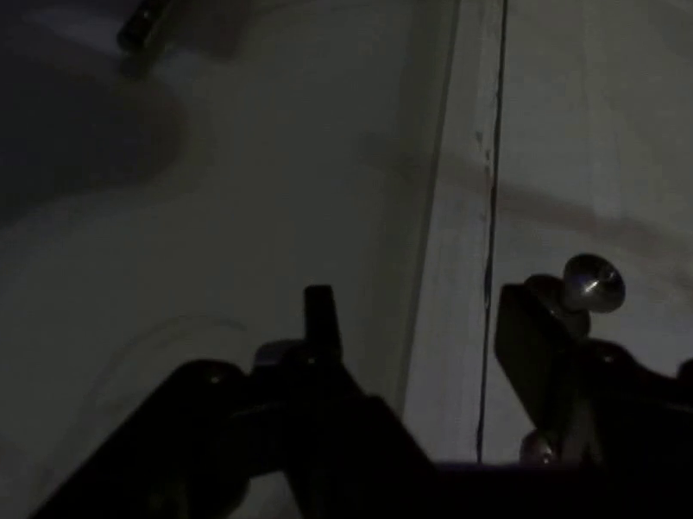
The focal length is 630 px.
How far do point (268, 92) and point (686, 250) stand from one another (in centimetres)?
37.7

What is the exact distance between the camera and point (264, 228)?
0.447 metres

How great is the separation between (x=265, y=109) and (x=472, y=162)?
17.8 centimetres

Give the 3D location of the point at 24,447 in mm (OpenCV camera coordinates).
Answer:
(-177, 103, 335)

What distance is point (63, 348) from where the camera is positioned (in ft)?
1.202

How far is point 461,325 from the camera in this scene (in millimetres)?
465

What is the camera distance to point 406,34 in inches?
23.19

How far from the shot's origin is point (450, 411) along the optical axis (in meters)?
0.432

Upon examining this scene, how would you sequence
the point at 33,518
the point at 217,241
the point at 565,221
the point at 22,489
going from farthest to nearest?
1. the point at 565,221
2. the point at 217,241
3. the point at 22,489
4. the point at 33,518

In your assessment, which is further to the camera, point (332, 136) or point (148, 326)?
point (332, 136)

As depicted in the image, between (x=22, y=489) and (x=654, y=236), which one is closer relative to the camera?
(x=22, y=489)

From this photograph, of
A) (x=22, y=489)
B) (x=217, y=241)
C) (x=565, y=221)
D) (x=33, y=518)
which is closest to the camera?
(x=33, y=518)

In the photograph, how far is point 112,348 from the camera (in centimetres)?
37.6

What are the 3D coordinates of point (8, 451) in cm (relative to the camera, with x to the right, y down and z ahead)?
(-18.4, 10.4, 33.1)

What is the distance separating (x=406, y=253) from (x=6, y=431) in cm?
29.0

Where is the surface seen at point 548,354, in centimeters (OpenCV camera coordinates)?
(4.2, 2.0, 13.7)

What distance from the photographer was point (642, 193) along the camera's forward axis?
0.579m

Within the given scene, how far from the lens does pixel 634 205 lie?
568 millimetres

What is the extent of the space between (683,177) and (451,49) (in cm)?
24.4

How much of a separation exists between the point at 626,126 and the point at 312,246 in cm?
35.4

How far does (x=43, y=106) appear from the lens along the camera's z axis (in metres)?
0.431

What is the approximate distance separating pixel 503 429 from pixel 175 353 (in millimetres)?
229
